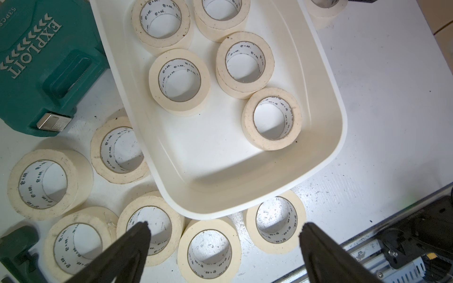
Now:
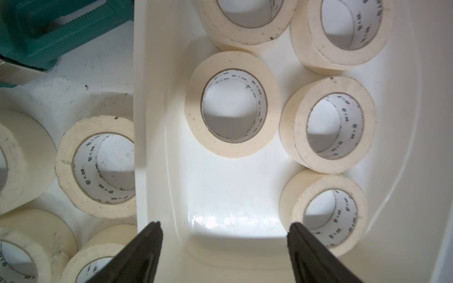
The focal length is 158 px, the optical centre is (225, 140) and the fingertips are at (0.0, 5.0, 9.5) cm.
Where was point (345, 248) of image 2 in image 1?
[295, 133]
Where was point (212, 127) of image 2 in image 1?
[173, 98]
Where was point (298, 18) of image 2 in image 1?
[196, 19]
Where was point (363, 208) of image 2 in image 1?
[292, 101]
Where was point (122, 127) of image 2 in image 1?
[122, 122]
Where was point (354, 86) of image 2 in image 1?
[244, 35]
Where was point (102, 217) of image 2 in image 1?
[128, 183]
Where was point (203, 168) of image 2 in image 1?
[182, 130]
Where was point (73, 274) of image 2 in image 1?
[123, 229]
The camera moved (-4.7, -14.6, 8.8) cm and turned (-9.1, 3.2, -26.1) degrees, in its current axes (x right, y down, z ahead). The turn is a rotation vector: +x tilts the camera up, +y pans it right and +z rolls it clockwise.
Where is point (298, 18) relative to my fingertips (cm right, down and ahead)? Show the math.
Same point in image 1: (196, 19)
Lens distortion: small, but non-square pixels can throw off triangulation
Depth ≈ 19.5 cm
Right of the camera ≈ 9.0 cm
Down from the camera ≈ -14.2 cm
Offset = (right, down, depth) - fingertips = (9.0, -14.2, 19.5) - (0.0, 5.0, 9.5) = (9.0, -19.2, 10.0) cm
Between the fingers? no
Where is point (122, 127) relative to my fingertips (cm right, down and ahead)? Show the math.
Same point in image 1: (122, 122)
Lens distortion: small
Without the rotation = (122, 122) rotated by (9.1, -3.2, 26.1) degrees = (129, 45)
Disparity in y = 45 - 127 = -82 px
Pixels from centre = 45 - 140 = -95 px
Depth = (focal length * move down - pixels from centre * move ahead) / disparity = (158 * (-14.6) - (-95) * 8.8) / (-82) = (-2306.8 - (-836)) / (-82) = -1470.8 / (-82) = 17.9 cm
Right of the camera = (x - centre x) * depth / focal length = (122 - 225) * 17.9 / 158 = -11.7 cm
Down from the camera = (y - centre y) * depth / focal length = (127 - 140) * 17.9 / 158 = -1.5 cm
Offset = (right, down, depth) - fingertips = (-11.7, -1.5, 17.9) - (0.0, 5.0, 9.5) = (-11.7, -6.5, 8.4) cm
Between the fingers? no
